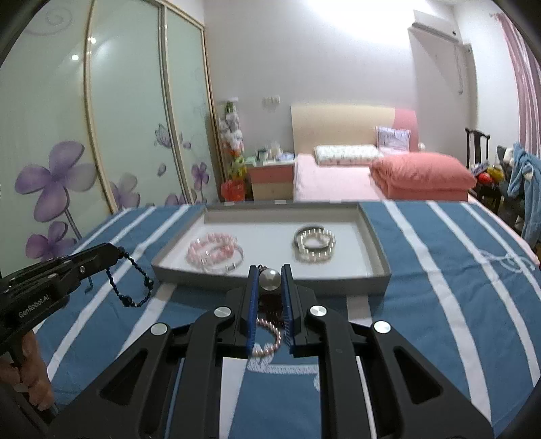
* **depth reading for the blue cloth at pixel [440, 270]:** 0.7 feet
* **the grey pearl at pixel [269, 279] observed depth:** 0.4 feet
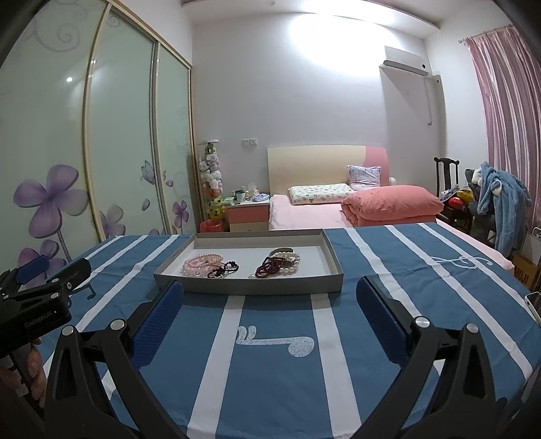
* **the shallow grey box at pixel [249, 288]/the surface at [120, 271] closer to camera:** The shallow grey box at pixel [249, 288]
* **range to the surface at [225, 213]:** 7.5 feet
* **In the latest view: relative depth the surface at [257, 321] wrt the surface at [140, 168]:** -3.4 feet
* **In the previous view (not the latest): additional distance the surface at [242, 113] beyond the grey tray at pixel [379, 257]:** 6.0 feet
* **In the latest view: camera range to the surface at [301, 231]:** 1.6 feet
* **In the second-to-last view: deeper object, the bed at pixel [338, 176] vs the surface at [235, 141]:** The surface at [235, 141]
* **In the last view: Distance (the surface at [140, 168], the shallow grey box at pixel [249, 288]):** 4.8 feet
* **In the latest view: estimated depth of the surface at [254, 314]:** 0.9 feet
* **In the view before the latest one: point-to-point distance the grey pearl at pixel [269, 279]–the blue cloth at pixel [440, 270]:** 0.9 feet
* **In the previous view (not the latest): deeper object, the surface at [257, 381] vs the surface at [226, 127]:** The surface at [226, 127]
